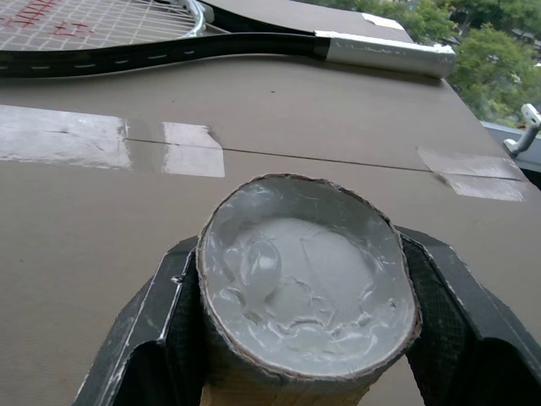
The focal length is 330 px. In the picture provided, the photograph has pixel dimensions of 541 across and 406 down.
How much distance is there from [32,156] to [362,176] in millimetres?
216

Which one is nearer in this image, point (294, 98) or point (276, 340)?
point (276, 340)

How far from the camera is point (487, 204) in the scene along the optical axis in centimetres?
24.4

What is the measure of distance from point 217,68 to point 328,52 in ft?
0.40

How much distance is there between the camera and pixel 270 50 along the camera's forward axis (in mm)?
345

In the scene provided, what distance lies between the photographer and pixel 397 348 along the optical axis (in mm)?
67

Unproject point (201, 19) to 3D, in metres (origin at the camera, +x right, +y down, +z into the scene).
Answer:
(-0.067, -0.191, 0.344)

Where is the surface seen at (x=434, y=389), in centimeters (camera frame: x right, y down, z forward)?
(3.6, 4.0, 7.1)

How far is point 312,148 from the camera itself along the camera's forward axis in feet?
0.84

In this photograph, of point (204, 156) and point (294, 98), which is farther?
point (294, 98)

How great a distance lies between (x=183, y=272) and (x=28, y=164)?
0.580 ft

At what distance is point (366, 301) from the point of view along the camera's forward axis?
7.5cm

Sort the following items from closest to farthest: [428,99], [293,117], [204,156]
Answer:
[204,156]
[293,117]
[428,99]

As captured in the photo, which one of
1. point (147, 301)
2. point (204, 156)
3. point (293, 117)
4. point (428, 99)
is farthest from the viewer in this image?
point (428, 99)

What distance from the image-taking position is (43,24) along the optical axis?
1.009 feet

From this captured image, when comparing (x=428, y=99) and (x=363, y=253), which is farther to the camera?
(x=428, y=99)

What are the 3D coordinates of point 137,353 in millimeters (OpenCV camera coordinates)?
(-22, 26, 58)

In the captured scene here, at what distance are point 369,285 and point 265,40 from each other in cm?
31.6

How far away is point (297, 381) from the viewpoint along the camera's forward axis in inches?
2.45

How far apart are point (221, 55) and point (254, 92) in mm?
63

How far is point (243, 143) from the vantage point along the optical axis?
24.5 centimetres

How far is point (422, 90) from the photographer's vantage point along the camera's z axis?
14.41 inches

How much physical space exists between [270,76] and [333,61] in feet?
0.28
